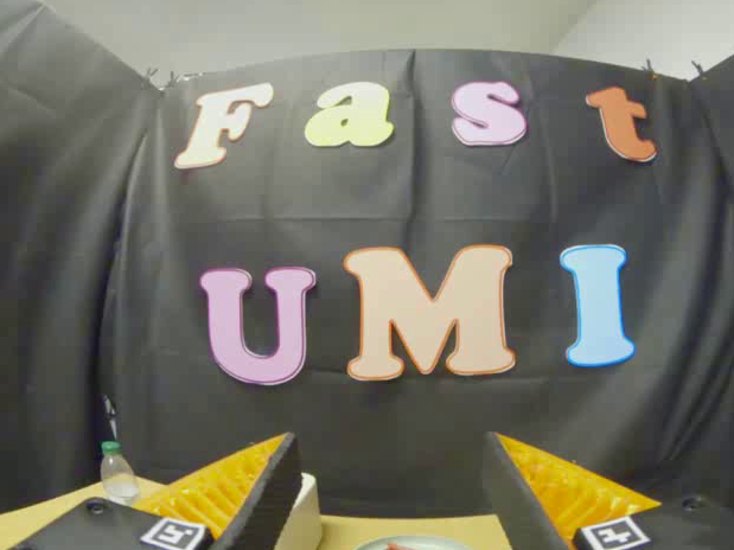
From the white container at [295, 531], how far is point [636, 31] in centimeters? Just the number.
180
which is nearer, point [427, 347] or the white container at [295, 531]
white container at [295, 531]
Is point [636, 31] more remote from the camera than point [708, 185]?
yes
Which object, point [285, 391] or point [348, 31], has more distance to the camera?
point [348, 31]
